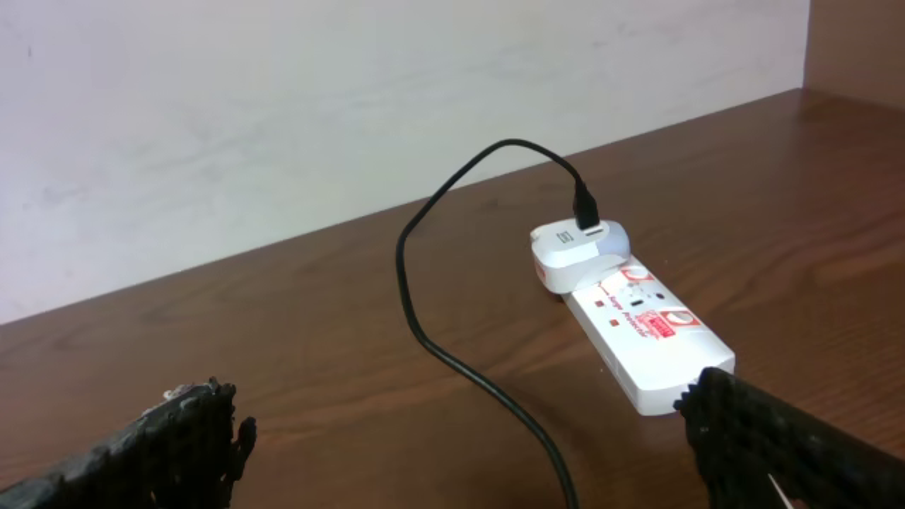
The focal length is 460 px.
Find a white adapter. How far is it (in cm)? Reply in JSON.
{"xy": [580, 253], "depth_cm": 33.4}
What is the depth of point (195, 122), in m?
0.541
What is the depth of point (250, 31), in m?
0.506
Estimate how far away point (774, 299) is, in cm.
32.2
